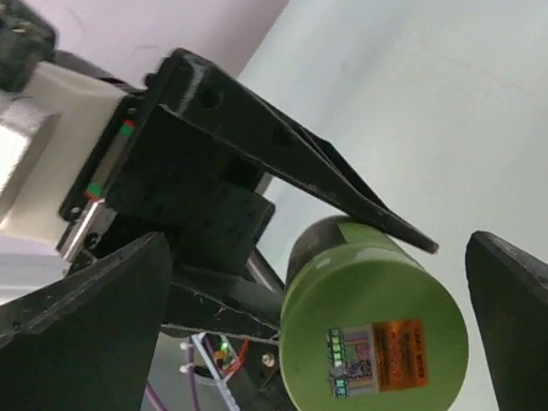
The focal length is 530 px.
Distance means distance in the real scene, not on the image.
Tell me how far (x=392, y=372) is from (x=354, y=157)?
459 millimetres

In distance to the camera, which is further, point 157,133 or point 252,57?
point 252,57

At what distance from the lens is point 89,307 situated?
0.101 meters

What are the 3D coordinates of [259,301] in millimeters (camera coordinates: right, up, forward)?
(-6, -38, 218)

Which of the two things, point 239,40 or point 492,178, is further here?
point 239,40

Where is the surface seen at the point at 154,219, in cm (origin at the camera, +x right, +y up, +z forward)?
(-4.4, -0.5, 20.5)

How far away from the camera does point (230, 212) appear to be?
23.4 cm

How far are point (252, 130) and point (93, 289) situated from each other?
101 millimetres

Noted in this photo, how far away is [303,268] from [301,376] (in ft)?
0.127

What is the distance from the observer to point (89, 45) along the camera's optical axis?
2.241 ft

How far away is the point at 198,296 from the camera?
0.202 metres

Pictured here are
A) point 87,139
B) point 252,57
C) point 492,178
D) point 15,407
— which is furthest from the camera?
point 252,57

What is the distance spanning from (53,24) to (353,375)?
25.36 inches

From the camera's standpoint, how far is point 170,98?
0.178 metres

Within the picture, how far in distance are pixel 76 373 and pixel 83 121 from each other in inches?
4.13

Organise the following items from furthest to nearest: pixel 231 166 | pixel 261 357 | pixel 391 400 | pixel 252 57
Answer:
1. pixel 252 57
2. pixel 261 357
3. pixel 231 166
4. pixel 391 400

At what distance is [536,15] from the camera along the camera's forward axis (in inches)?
18.73

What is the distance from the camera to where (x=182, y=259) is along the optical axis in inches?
8.87

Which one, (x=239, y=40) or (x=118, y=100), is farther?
(x=239, y=40)

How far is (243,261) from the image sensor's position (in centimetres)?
25.8

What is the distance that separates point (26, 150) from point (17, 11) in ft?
0.321

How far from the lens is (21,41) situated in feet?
0.458

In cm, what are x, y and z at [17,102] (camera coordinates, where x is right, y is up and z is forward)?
(-6.5, 2.6, 13.9)
